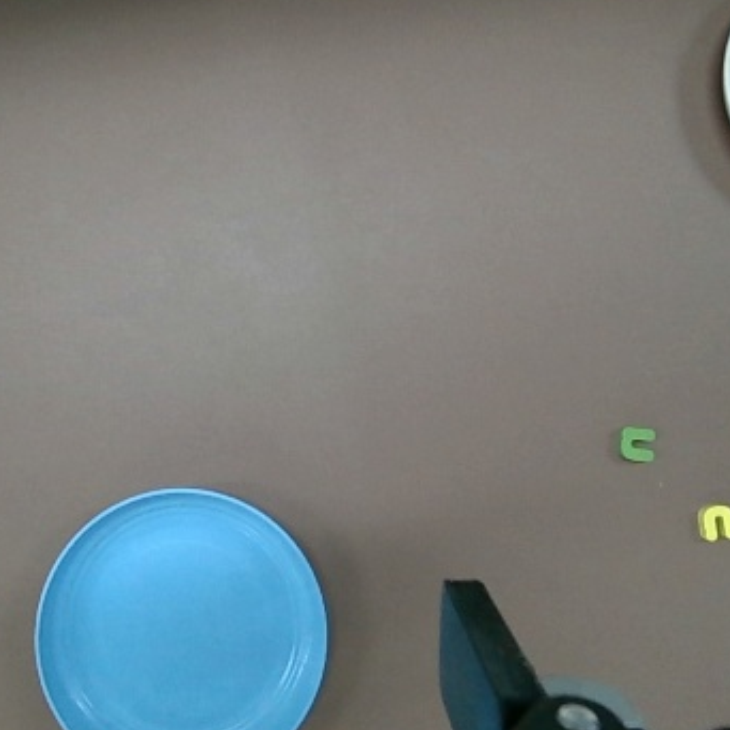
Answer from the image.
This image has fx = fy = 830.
Operator: Give the end-effector-frame move to the blue plate at pixel 180,635, all three parts. No need to be exact. Answer in a sentence.
Robot: In the tool frame, the blue plate at pixel 180,635 is offset from the fingertips by 2 inches to the left, 9 inches down and 15 inches forward.
